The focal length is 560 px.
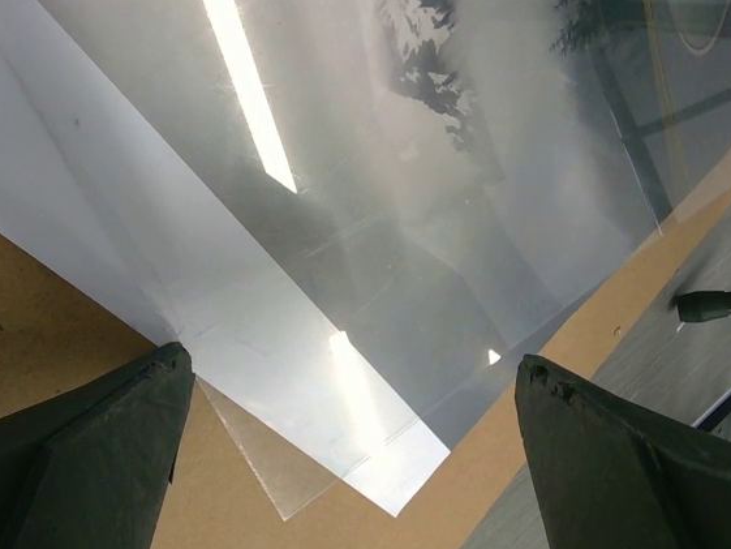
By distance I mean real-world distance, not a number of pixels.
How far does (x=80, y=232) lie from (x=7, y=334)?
28mm

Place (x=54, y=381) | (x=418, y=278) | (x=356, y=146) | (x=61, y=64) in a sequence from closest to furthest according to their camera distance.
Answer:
(x=61, y=64) → (x=54, y=381) → (x=356, y=146) → (x=418, y=278)

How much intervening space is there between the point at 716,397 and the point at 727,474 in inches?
19.35

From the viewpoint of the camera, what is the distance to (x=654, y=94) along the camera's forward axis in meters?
0.226

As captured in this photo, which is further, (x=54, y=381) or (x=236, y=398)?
(x=236, y=398)

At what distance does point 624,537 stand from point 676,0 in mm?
200

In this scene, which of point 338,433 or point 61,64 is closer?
point 61,64

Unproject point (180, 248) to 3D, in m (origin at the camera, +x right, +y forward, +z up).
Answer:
(-0.045, 0.136, 0.006)

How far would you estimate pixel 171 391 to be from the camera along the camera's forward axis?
5.41 inches

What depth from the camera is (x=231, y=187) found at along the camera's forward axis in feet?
0.450

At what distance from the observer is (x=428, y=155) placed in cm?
17.0

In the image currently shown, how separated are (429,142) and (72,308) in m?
0.106

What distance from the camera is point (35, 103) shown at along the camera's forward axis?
0.349 feet

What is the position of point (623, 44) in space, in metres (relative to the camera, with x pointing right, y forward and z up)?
(0.091, 0.201, 0.081)

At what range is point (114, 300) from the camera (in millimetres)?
132

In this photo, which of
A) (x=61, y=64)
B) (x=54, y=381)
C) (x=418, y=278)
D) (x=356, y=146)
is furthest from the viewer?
(x=418, y=278)

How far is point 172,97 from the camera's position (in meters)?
0.120

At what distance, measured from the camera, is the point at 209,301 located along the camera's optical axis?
14.7 cm

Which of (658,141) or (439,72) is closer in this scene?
(439,72)

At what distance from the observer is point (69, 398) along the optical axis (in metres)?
0.101

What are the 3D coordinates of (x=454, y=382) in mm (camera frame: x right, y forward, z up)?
(36, 230, -44)

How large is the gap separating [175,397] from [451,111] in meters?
0.111
